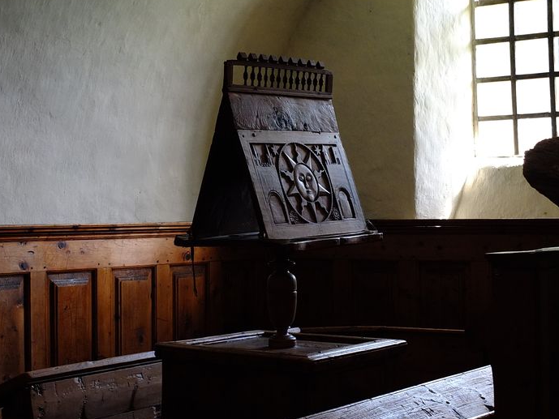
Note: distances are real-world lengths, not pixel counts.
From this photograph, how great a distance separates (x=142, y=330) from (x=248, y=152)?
221cm

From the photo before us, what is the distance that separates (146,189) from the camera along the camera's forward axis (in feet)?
15.6

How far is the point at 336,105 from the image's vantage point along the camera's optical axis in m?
5.54

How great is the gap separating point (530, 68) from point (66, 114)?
3.18m

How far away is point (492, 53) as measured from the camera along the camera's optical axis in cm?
553

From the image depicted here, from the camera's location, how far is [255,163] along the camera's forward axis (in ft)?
9.30

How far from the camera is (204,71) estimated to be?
507 centimetres

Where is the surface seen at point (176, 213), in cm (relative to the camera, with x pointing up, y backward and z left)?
(-3, -496, 67)

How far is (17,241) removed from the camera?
13.2 feet

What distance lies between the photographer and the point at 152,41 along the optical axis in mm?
4689

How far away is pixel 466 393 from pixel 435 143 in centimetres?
317

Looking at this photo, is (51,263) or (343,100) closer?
(51,263)

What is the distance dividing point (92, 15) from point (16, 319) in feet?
5.71

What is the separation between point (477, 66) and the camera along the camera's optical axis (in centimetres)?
561

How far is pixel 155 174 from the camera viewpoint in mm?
4820

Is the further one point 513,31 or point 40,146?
point 513,31

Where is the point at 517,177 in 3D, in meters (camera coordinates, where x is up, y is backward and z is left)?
(0.22, -5.24, -1.62)

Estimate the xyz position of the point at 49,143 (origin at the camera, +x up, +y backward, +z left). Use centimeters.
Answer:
(36, -419, 128)

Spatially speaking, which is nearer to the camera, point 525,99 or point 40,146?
point 40,146

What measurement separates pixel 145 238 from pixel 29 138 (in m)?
1.00

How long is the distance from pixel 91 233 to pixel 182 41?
138 centimetres
